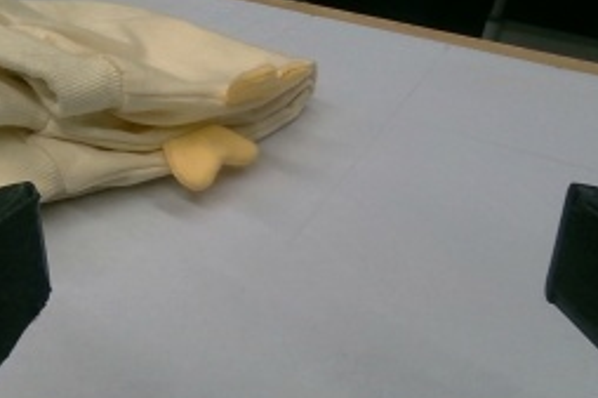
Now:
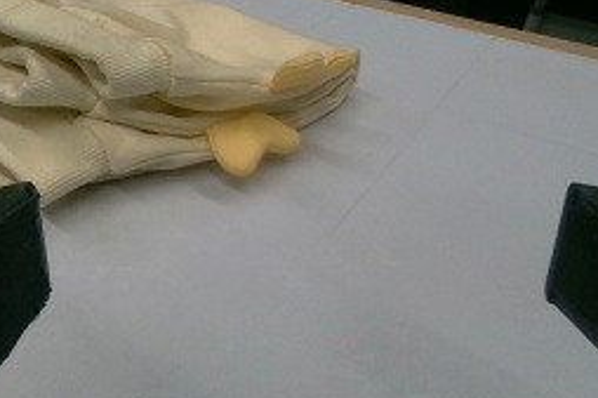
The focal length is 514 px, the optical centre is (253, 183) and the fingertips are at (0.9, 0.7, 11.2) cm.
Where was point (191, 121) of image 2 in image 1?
[147, 136]
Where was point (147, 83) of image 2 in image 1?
[99, 100]
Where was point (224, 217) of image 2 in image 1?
[183, 232]
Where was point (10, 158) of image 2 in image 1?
out of view
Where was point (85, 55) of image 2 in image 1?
[35, 73]
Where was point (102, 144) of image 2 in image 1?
[55, 163]
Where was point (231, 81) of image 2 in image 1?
[186, 95]
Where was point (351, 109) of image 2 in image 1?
[309, 119]
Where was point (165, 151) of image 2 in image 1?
[121, 168]
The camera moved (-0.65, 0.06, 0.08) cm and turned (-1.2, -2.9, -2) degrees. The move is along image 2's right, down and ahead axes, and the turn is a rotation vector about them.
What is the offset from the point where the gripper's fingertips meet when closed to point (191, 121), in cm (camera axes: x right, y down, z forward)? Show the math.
In image 1: (147, 136)
Lens distortion: small
With the camera's turn undone = (147, 136) rotated by (1.2, 2.9, 2) degrees = (176, 122)
Shift in x = 176 - 191 = -15 px
Pixels from centre = 176 - 253 = -77 px
Depth = (focal length * move right - pixels from centre * move ahead) / shift = (514 * (-0.65) - (-77) * 0.08) / (-15) = (-334.1 - (-6.16)) / (-15) = -327.94 / (-15) = 21.9 cm
Right of the camera = (x - centre x) * depth / focal length = (191 - 253) * 21.9 / 514 = -2.6 cm
Down from the camera = (y - centre y) * depth / focal length = (121 - 183) * 21.9 / 514 = -2.6 cm
From the fingertips = (right, down, depth) - fingertips = (-2.6, -2.6, 21.9) - (0.9, 0.7, 11.2) = (-3.5, -3.3, 10.7) cm
Would the fingertips close on that exact spot? no
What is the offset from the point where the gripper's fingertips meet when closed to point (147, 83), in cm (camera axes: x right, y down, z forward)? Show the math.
In image 1: (99, 100)
Lens distortion: small
With the camera's turn undone = (99, 100) rotated by (1.2, 2.9, 2) degrees = (130, 85)
Shift in x = 130 - 147 = -17 px
Pixels from centre = 130 - 253 = -123 px
Depth = (focal length * move right - pixels from centre * move ahead) / shift = (514 * (-0.65) - (-123) * 0.08) / (-17) = (-334.1 - (-9.84)) / (-17) = -324.26 / (-17) = 19.1 cm
Right of the camera = (x - centre x) * depth / focal length = (147 - 253) * 19.1 / 514 = -3.9 cm
Down from the camera = (y - centre y) * depth / focal length = (83 - 183) * 19.1 / 514 = -3.7 cm
From the fingertips = (right, down, depth) - fingertips = (-3.9, -3.7, 19.1) - (0.9, 0.7, 11.2) = (-4.8, -4.4, 7.9) cm
Would the fingertips close on that exact spot? no
